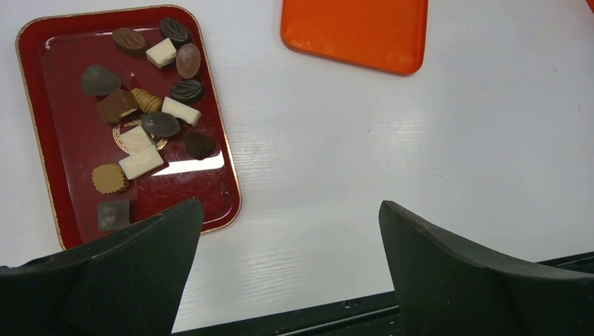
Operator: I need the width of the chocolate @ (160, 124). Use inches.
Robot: 1.4
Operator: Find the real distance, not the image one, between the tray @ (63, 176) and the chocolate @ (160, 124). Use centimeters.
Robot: 10.5
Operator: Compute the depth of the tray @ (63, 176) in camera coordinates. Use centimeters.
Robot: 29.1
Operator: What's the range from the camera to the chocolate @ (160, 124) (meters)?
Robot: 0.298
